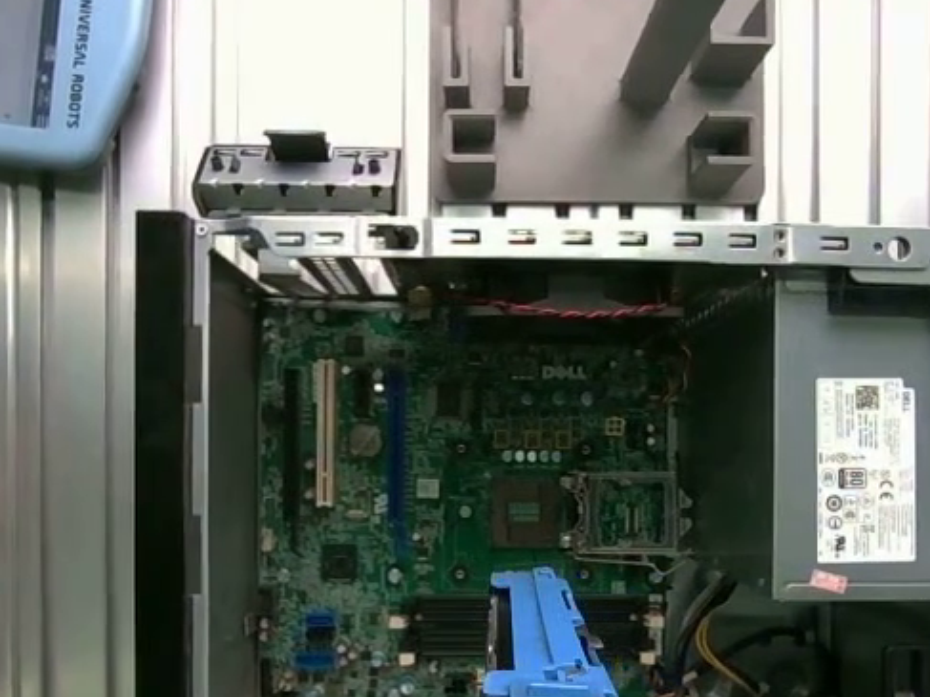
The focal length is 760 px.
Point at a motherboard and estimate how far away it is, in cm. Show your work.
Location: (443, 449)
Endpoints: (260, 507), (684, 507)
Size in the image = 684 − 260 = 424 px
Actual size ≈ 24.8 cm
Distance from the camera = focal length × actual size / size in the image = 760 × 24.8 / 424 = 44.5 cm
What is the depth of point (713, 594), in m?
0.443
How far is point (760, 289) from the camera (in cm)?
32.9
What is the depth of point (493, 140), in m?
0.444
